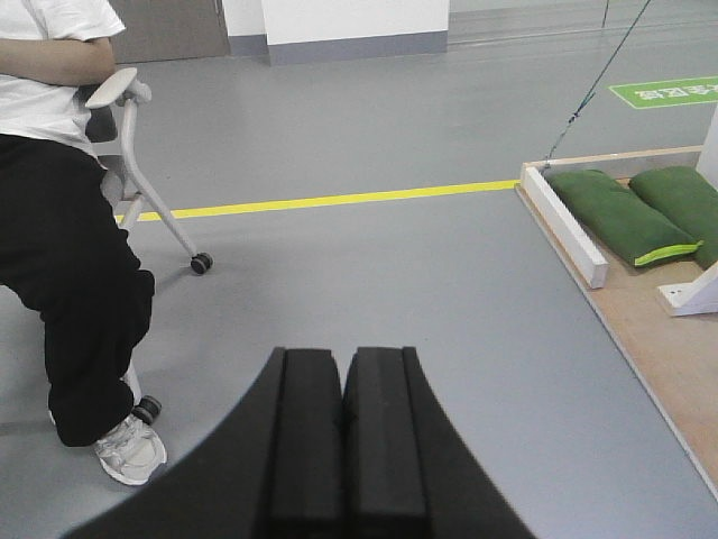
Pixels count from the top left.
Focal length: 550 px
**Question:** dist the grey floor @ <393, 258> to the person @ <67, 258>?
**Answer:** 0.92 meters

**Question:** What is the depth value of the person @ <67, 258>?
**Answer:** 0.88 meters

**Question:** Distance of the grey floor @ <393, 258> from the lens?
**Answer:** 1.61 meters

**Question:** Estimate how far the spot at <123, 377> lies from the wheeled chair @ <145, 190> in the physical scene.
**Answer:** 0.41 meters

